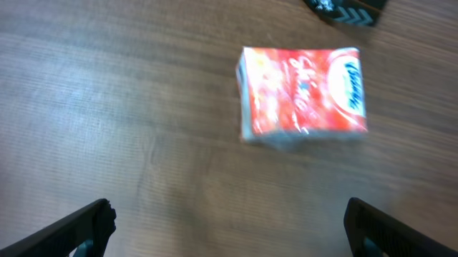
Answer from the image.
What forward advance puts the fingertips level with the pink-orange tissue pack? About 6.0 cm.
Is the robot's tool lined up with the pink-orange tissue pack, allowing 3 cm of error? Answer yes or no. No.
